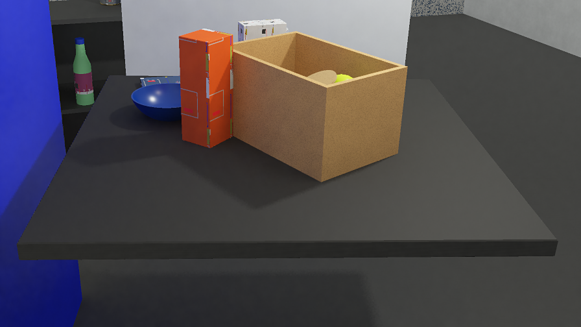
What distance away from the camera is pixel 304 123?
3.823 ft

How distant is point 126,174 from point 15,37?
41.3 cm

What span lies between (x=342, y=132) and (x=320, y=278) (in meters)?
0.99

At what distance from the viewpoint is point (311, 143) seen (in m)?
1.17

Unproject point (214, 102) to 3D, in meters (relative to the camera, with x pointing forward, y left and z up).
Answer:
(1.257, 0.139, 0.113)

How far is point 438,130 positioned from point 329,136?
1.169 ft

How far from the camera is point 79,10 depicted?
2.36 m

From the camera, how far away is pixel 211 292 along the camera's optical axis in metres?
1.98

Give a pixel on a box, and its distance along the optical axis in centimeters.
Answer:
(206, 87), 123.3 centimeters

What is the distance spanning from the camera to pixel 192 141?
4.264 feet

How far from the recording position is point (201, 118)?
4.156ft

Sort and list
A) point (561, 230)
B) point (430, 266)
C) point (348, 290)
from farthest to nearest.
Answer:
1. point (561, 230)
2. point (430, 266)
3. point (348, 290)

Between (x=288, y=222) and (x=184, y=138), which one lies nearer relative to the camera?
(x=288, y=222)

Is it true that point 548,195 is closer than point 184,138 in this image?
No

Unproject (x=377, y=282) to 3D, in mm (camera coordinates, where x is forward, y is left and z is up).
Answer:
(2059, -261, -359)

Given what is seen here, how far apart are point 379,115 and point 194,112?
0.34m

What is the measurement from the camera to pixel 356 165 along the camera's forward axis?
1.22m

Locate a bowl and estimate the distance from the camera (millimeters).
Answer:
(159, 99), 1463 millimeters

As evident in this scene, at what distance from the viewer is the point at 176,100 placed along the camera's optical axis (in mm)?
1469
